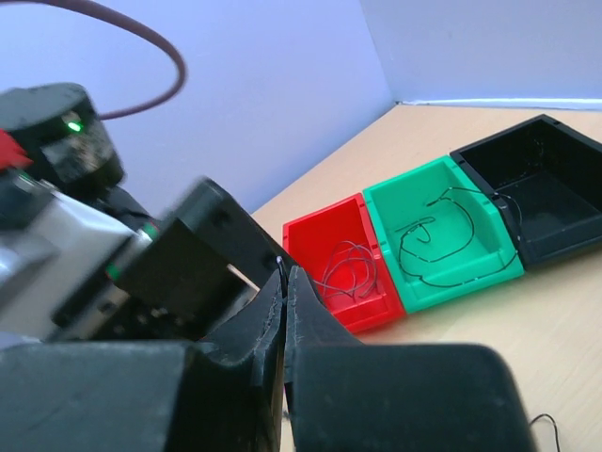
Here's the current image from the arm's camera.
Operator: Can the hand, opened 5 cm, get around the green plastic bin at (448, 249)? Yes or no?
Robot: no
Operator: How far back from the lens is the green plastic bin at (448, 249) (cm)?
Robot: around 45.3 cm
